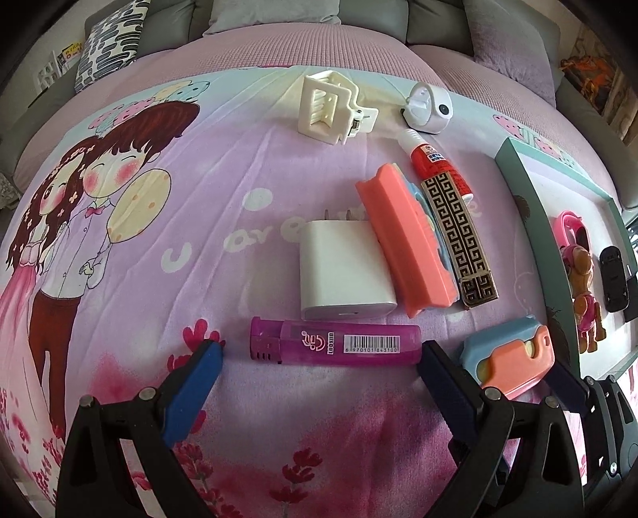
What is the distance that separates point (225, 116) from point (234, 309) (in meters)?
0.175

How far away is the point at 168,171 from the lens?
151mm

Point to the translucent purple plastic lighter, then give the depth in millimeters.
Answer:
(335,344), 103 millimeters

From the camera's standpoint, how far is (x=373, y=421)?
0.097 meters

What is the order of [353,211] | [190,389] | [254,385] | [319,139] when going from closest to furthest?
1. [190,389]
2. [254,385]
3. [353,211]
4. [319,139]

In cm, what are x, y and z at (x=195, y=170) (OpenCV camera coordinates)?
(-8.9, -7.6, 15.1)

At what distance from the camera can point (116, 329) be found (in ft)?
0.346

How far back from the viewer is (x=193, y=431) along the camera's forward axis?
89mm

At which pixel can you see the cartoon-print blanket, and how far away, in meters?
[160,239], 0.130 meters

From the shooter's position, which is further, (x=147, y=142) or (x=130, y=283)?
(x=147, y=142)

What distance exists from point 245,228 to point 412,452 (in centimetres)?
14.9

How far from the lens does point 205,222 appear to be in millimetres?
135

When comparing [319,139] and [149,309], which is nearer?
[149,309]

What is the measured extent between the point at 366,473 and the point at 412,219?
118mm

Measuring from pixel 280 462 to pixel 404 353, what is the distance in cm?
7.7

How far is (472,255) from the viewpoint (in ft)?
0.373

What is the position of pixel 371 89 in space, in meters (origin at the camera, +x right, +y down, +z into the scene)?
(0.057, -0.200, 0.205)

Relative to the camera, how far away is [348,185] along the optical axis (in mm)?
149

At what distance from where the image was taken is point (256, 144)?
16.0 centimetres
